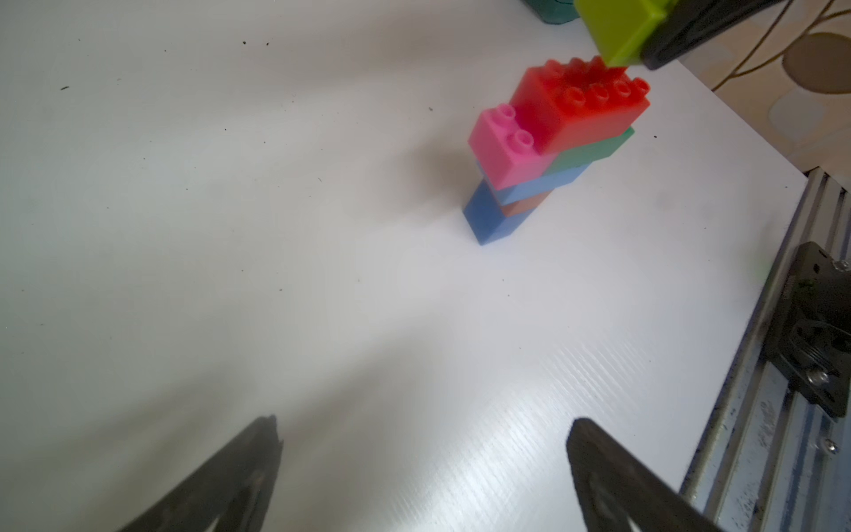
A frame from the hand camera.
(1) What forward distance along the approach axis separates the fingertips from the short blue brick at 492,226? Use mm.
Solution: 135 millimeters
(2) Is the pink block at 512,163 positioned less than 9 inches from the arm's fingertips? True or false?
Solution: true
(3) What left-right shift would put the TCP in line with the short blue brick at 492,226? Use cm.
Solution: 4.8 centimeters right
